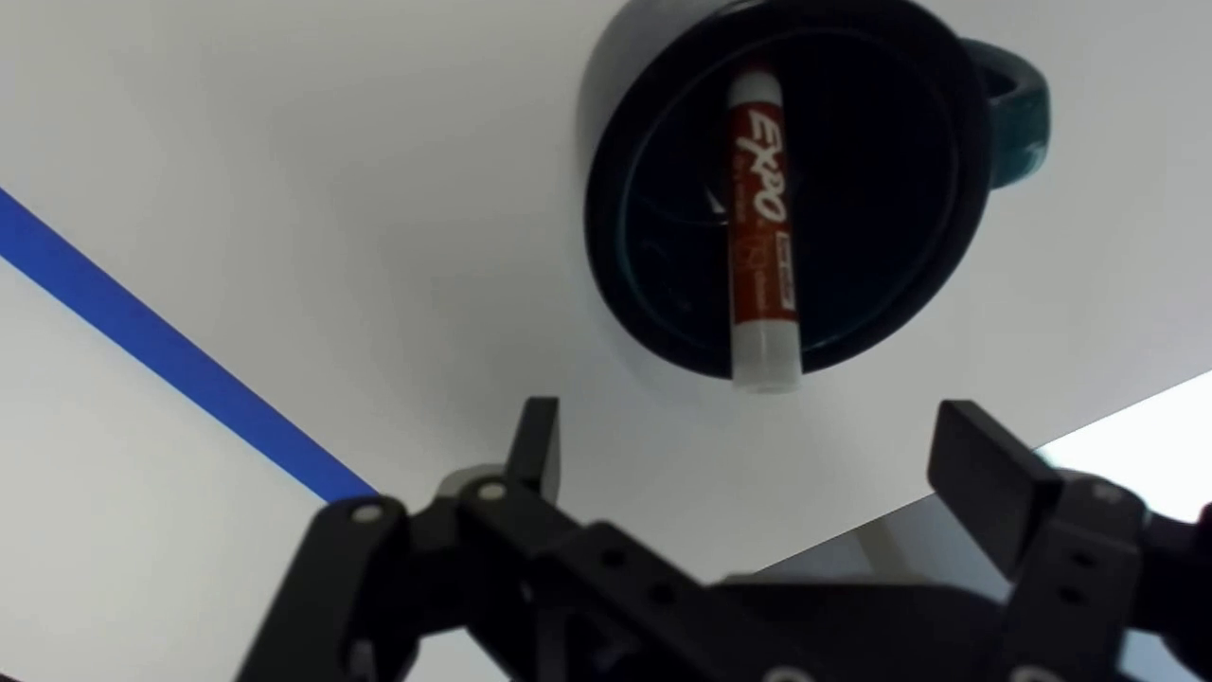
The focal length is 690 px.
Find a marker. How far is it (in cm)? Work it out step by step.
Position in the image: (768, 370)
Edges: (760, 66), (767, 392)
Apparent size = sqrt((767 - 760)**2 + (392 - 66)**2) = 326 px
Physical size ~ 9.2 cm
Distance = focal length * physical size / apparent size = 690 * 9.2 / 326 = 19.5 cm
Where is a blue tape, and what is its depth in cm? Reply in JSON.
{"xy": [35, 249], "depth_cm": 24.8}
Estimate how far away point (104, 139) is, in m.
0.23
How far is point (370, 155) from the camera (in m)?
0.24
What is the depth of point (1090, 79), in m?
0.25
